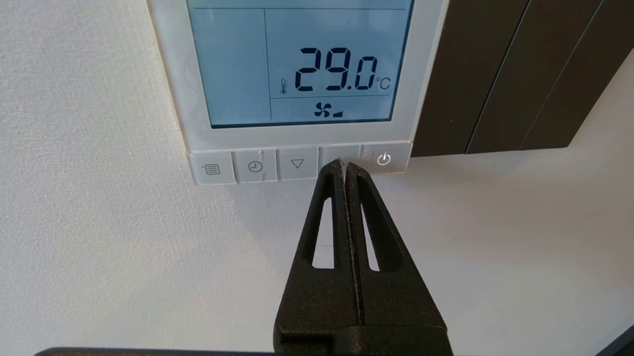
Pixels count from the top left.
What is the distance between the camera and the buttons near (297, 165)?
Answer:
about 0.126 m
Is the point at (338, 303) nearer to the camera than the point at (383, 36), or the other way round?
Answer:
the point at (338, 303)
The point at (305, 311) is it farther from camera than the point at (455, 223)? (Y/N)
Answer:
N
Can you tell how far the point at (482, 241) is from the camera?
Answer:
about 0.210 m
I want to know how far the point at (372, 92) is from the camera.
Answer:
about 0.113 m
